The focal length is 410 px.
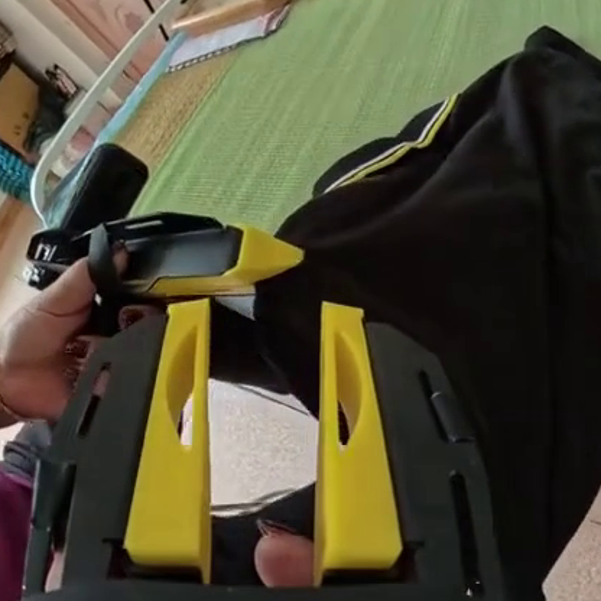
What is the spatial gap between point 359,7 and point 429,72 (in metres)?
0.28

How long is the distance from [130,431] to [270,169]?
20.12 inches

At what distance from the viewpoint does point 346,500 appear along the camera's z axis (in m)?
0.07

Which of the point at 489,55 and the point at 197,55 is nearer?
the point at 489,55

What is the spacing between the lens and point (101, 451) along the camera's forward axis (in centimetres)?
6.9

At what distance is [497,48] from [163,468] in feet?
2.04

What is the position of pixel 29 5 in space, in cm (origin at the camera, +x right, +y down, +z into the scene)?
(-118.6, -136.1, 128.8)

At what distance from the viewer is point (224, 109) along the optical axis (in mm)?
676

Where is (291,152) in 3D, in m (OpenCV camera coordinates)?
(-0.011, -0.205, 0.541)

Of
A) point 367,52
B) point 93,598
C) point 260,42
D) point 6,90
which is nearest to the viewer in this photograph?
point 93,598

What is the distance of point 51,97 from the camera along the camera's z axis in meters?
1.76

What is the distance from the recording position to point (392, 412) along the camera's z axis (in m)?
0.08

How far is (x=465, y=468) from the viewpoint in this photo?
2.85 inches

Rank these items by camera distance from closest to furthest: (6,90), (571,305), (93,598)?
1. (93,598)
2. (571,305)
3. (6,90)

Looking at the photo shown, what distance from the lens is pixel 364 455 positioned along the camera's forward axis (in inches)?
2.94

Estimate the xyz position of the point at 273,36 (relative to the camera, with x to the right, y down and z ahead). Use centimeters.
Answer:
(-4.5, -53.1, 72.1)

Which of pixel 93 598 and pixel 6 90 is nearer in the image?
pixel 93 598

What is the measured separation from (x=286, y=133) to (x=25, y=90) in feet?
6.63

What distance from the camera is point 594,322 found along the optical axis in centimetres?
26.7

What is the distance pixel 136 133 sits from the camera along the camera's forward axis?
2.609 ft

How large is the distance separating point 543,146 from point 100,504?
0.43 metres

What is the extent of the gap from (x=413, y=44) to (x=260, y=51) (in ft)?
1.06

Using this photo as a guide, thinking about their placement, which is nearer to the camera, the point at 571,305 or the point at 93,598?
the point at 93,598
